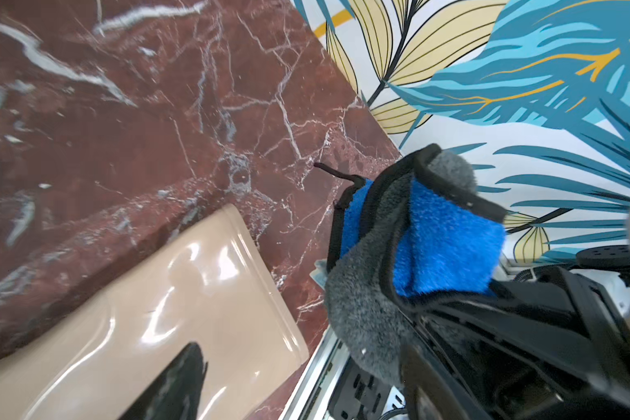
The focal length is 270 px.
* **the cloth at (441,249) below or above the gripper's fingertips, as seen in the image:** above
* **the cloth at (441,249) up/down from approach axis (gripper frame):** 1.0 centimetres up
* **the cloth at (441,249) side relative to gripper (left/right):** right
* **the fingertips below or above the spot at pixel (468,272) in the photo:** below
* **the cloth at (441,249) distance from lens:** 12.7 centimetres
